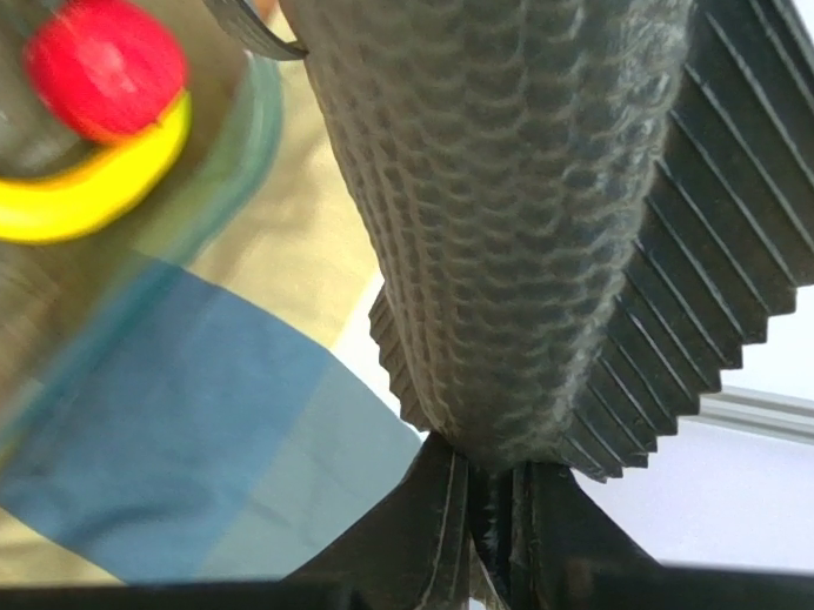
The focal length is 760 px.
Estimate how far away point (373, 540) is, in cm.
8.3
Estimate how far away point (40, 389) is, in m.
0.425
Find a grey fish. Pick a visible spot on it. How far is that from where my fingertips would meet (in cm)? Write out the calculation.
Where the fingertips would meet: pixel (482, 423), depth ≈ 14.9 cm
Grey fish: pixel (596, 146), depth ≈ 8.2 cm
Forward = object depth - fingertip depth = 8.2 - 14.9 = -6.7 cm
Right of the fingertips ≈ 1.3 cm
Down from the fingertips ≈ -3.8 cm
Total distance = √(forward² + right² + down²) = √((-6.7)² + 1.3² + (-3.8)²) = 7.8 cm
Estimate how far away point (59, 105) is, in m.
0.415
